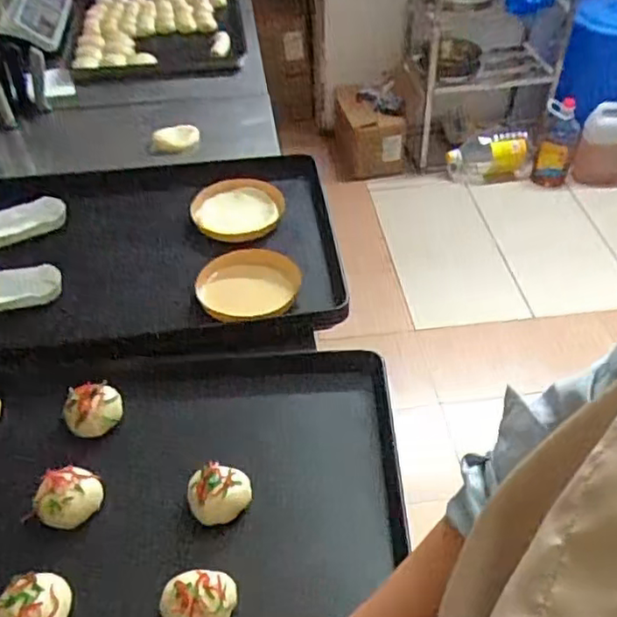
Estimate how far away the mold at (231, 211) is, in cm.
101.3
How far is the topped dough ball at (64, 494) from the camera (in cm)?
68.9
